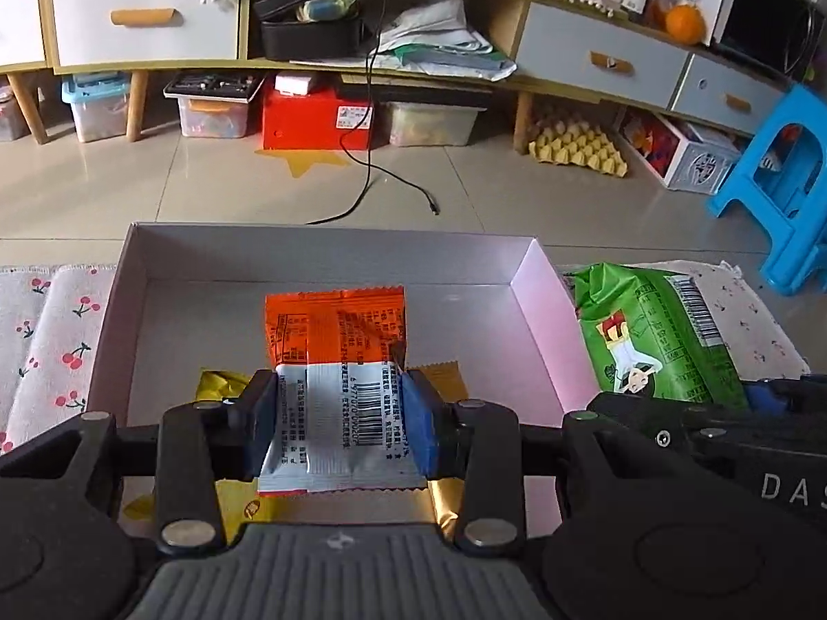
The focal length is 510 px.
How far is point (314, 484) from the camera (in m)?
0.130
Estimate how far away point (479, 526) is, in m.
0.061
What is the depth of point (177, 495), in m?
0.069
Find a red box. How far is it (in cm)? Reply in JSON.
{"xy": [314, 120], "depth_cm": 99.7}
